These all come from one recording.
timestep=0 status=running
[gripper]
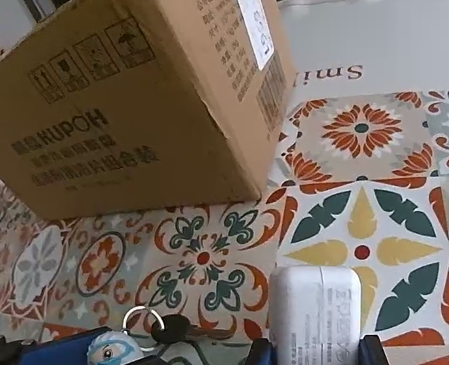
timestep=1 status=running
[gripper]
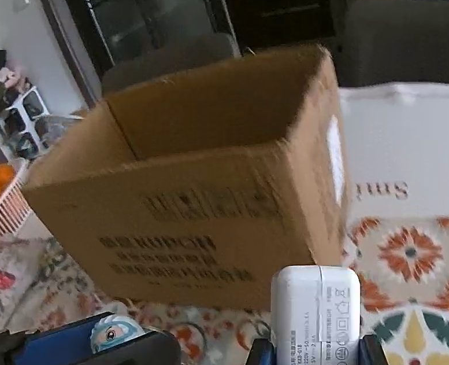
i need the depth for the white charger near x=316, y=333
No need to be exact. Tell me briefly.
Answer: Roughly 99 mm.
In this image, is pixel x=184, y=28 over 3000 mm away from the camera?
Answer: No.
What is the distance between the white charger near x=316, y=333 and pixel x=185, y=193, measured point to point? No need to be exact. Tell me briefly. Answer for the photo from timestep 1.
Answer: About 115 mm.
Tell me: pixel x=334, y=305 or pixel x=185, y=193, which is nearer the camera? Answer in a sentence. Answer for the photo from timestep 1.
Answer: Pixel x=334, y=305 is in front.
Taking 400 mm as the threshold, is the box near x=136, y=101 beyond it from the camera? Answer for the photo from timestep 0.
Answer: No.
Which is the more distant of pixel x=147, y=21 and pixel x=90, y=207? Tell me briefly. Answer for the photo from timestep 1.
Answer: Pixel x=147, y=21, I'd say.
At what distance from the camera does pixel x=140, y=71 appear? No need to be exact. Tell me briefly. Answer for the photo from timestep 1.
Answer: Roughly 737 mm from the viewpoint.
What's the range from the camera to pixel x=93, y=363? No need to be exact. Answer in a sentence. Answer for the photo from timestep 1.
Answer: It's roughly 106 mm from the lens.
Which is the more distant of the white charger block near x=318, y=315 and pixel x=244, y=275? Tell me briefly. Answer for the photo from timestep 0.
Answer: Pixel x=244, y=275, I'd say.
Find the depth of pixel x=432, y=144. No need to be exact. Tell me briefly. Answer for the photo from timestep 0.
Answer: Approximately 195 mm.
